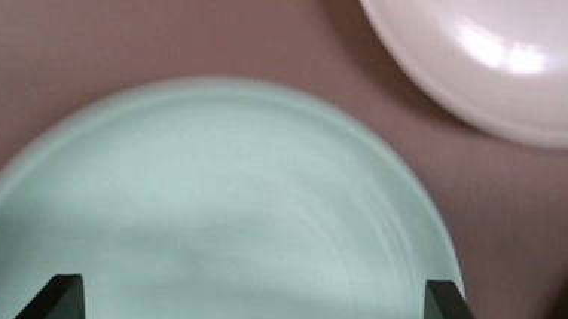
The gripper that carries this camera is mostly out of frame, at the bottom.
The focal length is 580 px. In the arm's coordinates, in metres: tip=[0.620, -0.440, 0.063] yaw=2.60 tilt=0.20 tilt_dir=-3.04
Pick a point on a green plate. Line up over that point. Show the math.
Green plate: at (183, 171)
Spot straight below the gripper: (240, 255)
Error right in the picture ~ -0.021 m
Error up in the picture ~ 0.033 m
Picture right, in the arm's axes = (cos(yaw), sin(yaw)) = (cos(2.60), sin(2.60)) = (-0.857, 0.516)
Picture up, in the arm's axes = (-sin(yaw), cos(yaw)) = (-0.516, -0.857)
Move = error right * picture right + error up * picture up = -0.021 * (-0.857, 0.516) + 0.033 * (-0.516, -0.857) = (0.001, -0.039) m
New position = tip + move = (0.620, -0.440) + (0.001, -0.039) = (0.621, -0.479) m
Length of the move = sqrt(0.001**2 + (-0.039)**2) = 0.039 m
Lined up before the move (within 0.02 m)? 0.039 >= 0.02, so no
